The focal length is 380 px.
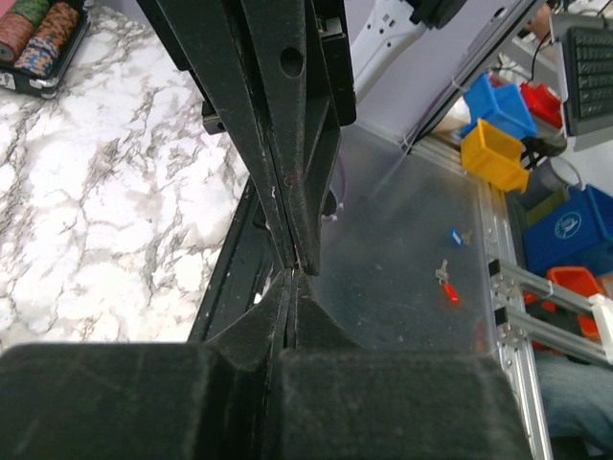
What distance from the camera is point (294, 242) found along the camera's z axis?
0.150 m

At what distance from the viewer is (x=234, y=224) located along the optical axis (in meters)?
0.585

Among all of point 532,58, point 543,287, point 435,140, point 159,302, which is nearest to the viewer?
point 159,302

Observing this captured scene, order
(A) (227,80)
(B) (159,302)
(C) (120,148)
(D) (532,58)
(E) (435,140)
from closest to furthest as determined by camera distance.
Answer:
(A) (227,80), (B) (159,302), (C) (120,148), (D) (532,58), (E) (435,140)

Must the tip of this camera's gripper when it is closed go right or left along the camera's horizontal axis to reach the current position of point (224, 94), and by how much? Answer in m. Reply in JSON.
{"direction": "left", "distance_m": 0.024}

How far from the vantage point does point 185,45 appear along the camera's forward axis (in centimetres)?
12.7

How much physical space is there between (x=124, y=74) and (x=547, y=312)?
95.7cm

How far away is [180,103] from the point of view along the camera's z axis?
2.195ft

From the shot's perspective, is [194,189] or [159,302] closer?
[159,302]

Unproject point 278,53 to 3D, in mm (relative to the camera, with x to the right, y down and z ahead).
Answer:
(-10, -62, 127)

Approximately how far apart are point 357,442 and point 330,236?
626 millimetres

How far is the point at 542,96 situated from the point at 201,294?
132.6 centimetres

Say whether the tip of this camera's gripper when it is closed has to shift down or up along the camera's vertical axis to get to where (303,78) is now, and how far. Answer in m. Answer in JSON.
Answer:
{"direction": "up", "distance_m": 0.074}

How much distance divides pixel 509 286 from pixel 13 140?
889 mm

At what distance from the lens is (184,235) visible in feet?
1.785

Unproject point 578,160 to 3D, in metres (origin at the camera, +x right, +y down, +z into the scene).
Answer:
(1.855, -0.509, 2.550)

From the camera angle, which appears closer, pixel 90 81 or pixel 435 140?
pixel 90 81

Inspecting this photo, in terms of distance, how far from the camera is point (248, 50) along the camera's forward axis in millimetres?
132

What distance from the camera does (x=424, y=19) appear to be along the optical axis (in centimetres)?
43.3

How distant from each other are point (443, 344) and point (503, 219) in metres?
0.420

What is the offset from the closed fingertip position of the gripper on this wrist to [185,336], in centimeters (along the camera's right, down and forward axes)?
(-15.0, 11.1, 32.5)

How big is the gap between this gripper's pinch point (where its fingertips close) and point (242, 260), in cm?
42.4

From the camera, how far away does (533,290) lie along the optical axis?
0.786 metres

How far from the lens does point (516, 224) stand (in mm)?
2435

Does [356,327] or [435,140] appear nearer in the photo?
[356,327]

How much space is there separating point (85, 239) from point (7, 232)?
8.4 centimetres

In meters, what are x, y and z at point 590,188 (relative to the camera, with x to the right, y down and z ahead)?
(1.552, -0.255, 2.045)
